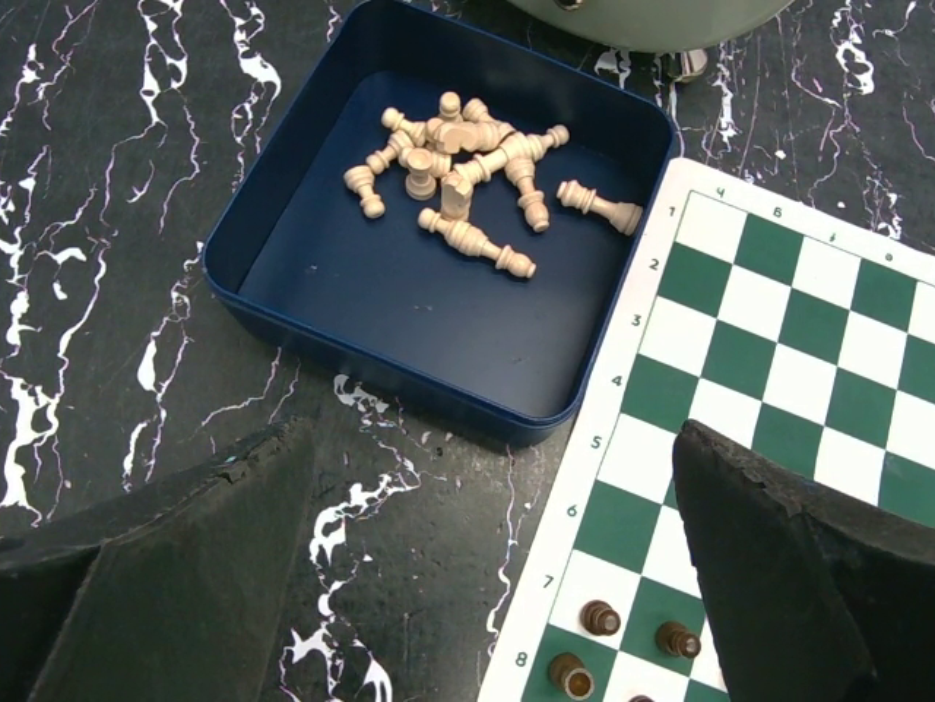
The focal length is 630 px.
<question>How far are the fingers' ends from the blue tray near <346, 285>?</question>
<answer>~0.21 m.</answer>
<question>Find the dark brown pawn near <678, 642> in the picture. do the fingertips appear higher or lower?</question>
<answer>Higher.</answer>
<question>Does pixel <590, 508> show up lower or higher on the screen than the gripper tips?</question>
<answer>Lower.</answer>
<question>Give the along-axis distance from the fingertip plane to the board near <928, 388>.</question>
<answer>~0.13 m.</answer>
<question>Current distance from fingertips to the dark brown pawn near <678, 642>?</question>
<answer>~0.19 m.</answer>
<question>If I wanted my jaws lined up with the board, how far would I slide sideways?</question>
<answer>Right 0.25 m.</answer>
